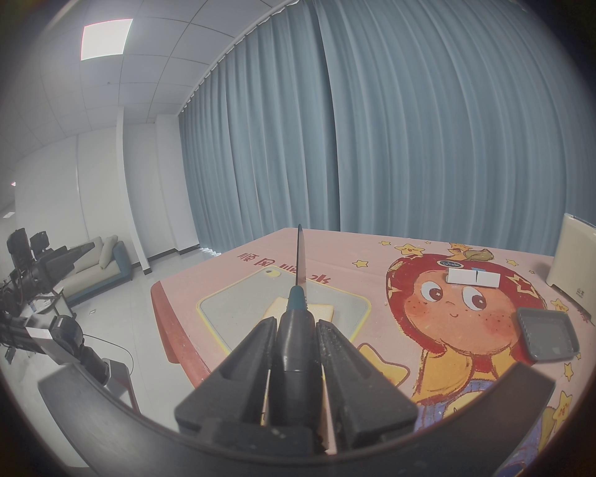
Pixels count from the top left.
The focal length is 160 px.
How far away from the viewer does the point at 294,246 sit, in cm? It's 51.6 centimetres away.
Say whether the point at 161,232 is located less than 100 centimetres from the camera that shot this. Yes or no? no
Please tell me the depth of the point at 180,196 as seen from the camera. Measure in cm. About 269.8 centimetres from the camera.
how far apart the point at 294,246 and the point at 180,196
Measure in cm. Estimated: 329.2 centimetres.
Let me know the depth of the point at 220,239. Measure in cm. About 234.6 centimetres from the camera.
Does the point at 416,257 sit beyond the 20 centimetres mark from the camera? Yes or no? yes
